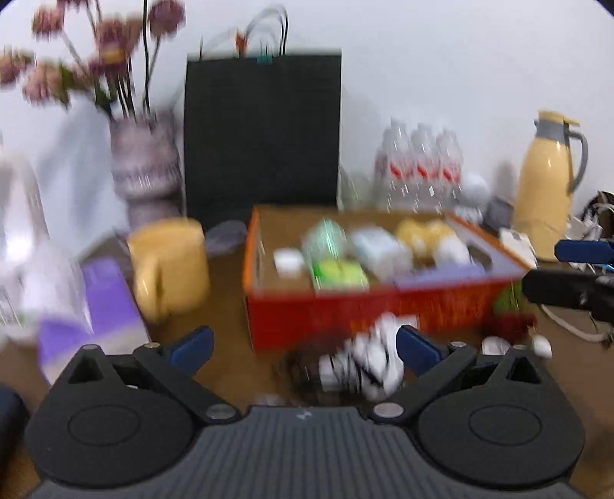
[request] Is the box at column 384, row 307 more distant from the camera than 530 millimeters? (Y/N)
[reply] N
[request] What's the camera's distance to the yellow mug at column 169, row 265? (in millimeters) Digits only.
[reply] 283
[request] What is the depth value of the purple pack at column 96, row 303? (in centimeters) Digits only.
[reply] 18.6
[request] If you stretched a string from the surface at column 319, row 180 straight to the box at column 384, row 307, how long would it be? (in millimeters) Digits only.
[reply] 277
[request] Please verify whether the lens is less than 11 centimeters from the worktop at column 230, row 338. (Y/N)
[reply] N
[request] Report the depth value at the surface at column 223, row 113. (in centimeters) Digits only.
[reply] 39.6
